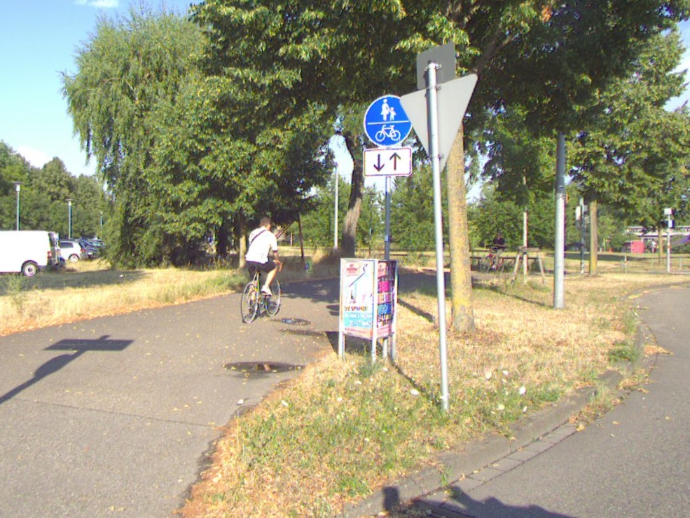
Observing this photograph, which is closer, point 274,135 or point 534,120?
point 534,120

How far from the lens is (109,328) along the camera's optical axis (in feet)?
33.4

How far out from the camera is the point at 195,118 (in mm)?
21328

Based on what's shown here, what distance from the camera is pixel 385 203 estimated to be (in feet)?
254

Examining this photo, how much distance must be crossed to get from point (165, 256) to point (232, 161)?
373 inches

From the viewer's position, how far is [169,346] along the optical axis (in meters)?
8.92

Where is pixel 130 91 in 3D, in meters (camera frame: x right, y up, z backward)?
(-8.41, 6.34, -26.18)

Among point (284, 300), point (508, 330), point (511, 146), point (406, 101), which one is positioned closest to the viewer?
point (406, 101)

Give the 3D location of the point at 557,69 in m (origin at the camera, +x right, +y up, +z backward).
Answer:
(3.52, 3.11, -12.55)

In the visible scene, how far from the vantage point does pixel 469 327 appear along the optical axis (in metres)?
10.9

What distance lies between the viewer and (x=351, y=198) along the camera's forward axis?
33.1 meters

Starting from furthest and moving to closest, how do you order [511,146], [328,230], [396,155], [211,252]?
[328,230]
[211,252]
[511,146]
[396,155]

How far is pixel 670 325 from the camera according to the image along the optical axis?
13726mm

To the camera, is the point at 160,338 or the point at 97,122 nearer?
the point at 160,338

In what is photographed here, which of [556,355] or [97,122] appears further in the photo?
[97,122]

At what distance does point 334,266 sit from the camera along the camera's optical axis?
30.7 meters

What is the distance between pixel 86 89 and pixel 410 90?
74.6 ft

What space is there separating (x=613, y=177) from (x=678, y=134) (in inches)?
142

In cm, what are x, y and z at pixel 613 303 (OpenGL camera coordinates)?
(563, -90, -1621)

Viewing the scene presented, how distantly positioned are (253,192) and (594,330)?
12718 millimetres

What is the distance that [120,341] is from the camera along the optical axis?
9198 millimetres

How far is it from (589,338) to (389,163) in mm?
4246

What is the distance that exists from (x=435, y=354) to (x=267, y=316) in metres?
4.39
